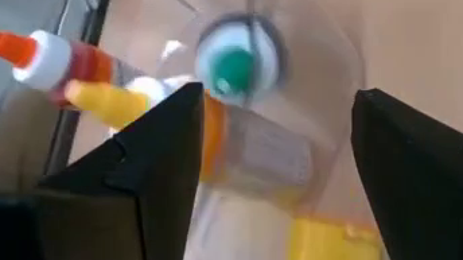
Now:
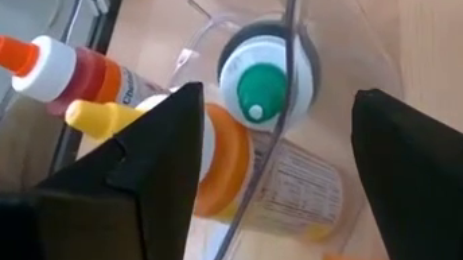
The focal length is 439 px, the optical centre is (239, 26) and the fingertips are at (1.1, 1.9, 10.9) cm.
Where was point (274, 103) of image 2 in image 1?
[241, 80]
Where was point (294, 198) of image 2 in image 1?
[268, 166]
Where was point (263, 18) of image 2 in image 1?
[235, 9]
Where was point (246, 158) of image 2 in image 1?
[221, 130]
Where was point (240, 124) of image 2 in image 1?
[215, 100]
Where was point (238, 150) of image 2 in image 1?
[214, 123]
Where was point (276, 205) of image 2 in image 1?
[253, 172]
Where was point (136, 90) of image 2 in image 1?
[127, 78]
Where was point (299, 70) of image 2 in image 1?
[263, 52]
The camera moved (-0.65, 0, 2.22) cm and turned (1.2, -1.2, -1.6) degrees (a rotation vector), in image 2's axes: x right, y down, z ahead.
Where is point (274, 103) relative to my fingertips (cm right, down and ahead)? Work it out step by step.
In image 1: (241, 80)
Lens distortion: small
With the camera's turn undone = (241, 80) rotated by (-1.2, 1.2, 1.6) degrees = (249, 90)
Parallax in x = 249 - 274 = -25 px
Pixels from centre = 249 - 239 = 10 px
Depth = (focal length * move right - pixels from centre * move ahead) / parallax = (439 * (-0.65) - 10 * 2.22) / (-25) = (-285.35 - 22.2) / (-25) = -307.55 / (-25) = 12.3 cm
Right of the camera = (x - centre x) * depth / focal length = (274 - 239) * 12.3 / 439 = 1.0 cm
Down from the camera = (y - centre y) * depth / focal length = (103 - 26) * 12.3 / 439 = 2.2 cm
From the fingertips = (right, down, depth) - fingertips = (1.0, 2.2, 12.3) - (1.1, 1.9, 10.9) = (-0.1, 0.3, 1.4) cm
Between the fingers? maybe
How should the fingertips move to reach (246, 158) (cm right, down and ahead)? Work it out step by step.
In image 1: (221, 130)
Lens distortion: small
With the camera's turn undone = (221, 130) rotated by (-1.2, 1.2, 1.6) degrees = (227, 139)
Parallax in x = 227 - 246 = -19 px
Pixels from centre = 227 - 239 = -12 px
Depth = (focal length * move right - pixels from centre * move ahead) / parallax = (439 * (-0.65) - (-12) * 2.22) / (-19) = (-285.35 - (-26.64)) / (-19) = -258.71 / (-19) = 13.6 cm
Right of the camera = (x - centre x) * depth / focal length = (246 - 239) * 13.6 / 439 = 0.2 cm
Down from the camera = (y - centre y) * depth / focal length = (158 - 26) * 13.6 / 439 = 4.1 cm
From the fingertips = (right, down, depth) - fingertips = (0.2, 4.1, 13.6) - (1.1, 1.9, 10.9) = (-0.9, 2.2, 2.7) cm
Between the fingers? no
